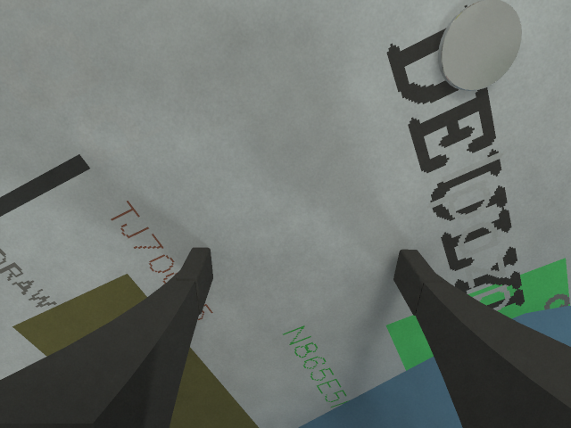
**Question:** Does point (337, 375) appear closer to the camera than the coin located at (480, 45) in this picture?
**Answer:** No.

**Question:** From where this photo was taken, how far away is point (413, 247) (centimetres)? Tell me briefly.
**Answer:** That's 11.4 cm.

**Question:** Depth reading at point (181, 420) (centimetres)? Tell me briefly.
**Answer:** Roughly 15.0 cm from the viewpoint.

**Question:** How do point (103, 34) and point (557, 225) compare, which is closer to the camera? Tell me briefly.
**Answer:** Point (103, 34) is closer.

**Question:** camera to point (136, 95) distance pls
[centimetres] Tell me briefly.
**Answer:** 8.8 cm or so.

